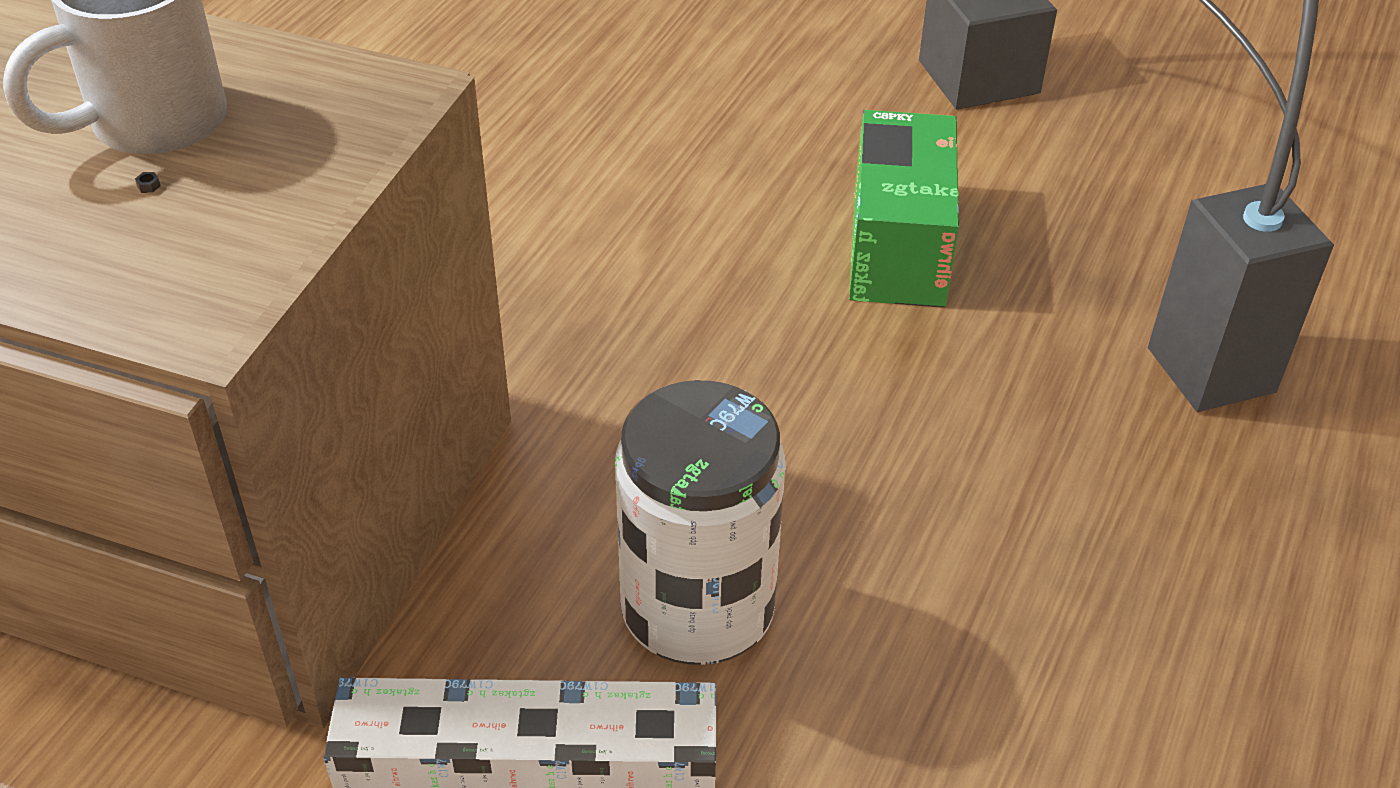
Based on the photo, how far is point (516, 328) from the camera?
3.486ft

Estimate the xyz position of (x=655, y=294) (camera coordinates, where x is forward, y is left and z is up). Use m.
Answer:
(1.088, 0.031, 0.069)

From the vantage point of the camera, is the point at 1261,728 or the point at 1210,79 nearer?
the point at 1261,728

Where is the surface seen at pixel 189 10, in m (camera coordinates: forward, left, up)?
(0.738, 0.239, 0.179)

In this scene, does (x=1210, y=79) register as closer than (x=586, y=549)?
No

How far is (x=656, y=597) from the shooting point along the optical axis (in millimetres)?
834

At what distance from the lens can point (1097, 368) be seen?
1042 mm

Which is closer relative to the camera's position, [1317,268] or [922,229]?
[1317,268]

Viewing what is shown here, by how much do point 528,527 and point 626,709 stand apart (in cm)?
16.8

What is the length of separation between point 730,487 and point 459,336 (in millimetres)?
203

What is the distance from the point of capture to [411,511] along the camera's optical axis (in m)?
0.883

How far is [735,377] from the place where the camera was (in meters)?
1.032

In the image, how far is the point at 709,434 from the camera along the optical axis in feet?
2.617

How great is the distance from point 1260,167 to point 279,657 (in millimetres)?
812

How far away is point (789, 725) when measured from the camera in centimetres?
84.7

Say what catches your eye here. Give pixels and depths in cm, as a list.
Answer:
- box (521,734): 79.9 cm
- nut (147,182): 74.5 cm

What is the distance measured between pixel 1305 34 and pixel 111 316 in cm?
66.2

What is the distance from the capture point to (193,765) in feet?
2.709
